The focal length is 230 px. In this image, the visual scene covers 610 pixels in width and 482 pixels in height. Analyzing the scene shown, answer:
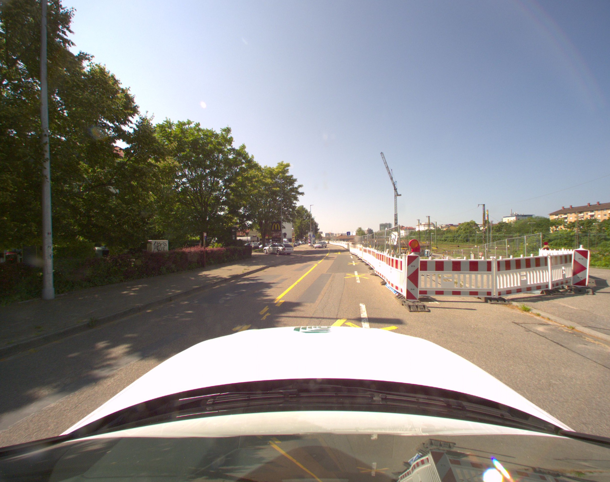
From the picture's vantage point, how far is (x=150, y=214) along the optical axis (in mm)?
8842

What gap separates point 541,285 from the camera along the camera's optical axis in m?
6.20

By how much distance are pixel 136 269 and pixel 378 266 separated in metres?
9.68

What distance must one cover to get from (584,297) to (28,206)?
600 inches

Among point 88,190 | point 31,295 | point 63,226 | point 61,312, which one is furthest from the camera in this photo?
point 88,190

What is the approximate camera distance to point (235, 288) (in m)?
8.04

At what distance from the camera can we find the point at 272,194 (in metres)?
33.0

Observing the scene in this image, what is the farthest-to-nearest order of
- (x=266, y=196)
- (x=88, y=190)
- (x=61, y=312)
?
(x=266, y=196), (x=88, y=190), (x=61, y=312)

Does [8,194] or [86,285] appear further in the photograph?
[86,285]

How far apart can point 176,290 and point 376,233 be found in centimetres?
1026

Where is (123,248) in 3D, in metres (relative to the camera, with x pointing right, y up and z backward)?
(-8.96, -0.40, -11.03)

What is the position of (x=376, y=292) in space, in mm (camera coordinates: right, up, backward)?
(1953, -1532, -6659)

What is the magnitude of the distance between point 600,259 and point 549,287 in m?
18.4

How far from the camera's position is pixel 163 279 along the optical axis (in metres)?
9.51

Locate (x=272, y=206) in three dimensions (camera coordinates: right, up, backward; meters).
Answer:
(-5.48, 4.93, -34.13)

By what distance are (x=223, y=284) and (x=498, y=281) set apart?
10.0m

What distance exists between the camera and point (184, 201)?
24.3 metres

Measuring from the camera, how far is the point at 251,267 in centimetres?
1412

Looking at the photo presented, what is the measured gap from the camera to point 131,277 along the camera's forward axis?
8.80 metres

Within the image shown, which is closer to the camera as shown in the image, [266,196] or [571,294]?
[571,294]

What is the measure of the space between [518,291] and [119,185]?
13.5m

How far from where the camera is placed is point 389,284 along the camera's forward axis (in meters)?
7.11
